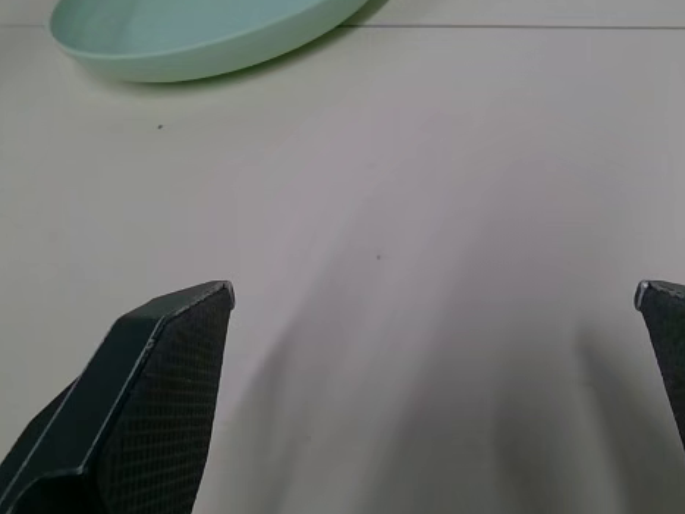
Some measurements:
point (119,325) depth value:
75 mm
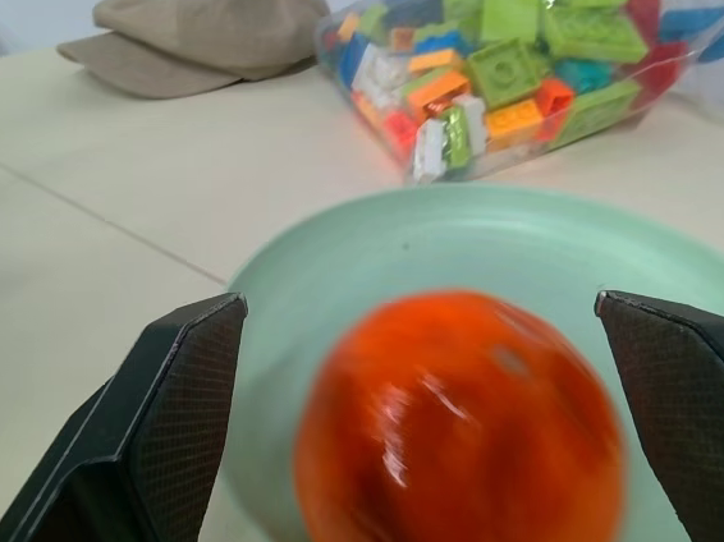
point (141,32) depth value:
454 mm
